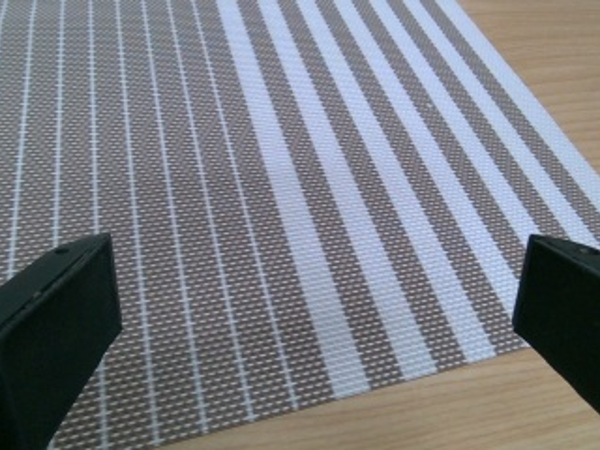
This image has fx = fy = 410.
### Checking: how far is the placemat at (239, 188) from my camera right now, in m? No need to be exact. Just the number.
0.15

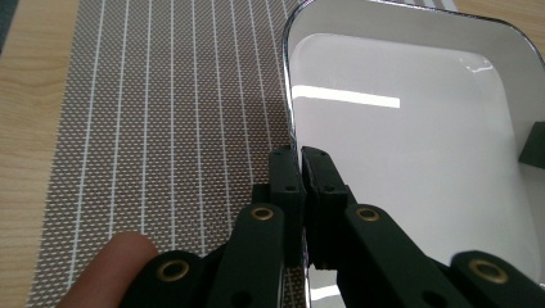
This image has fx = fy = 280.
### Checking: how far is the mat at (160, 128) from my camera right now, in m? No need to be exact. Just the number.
0.14

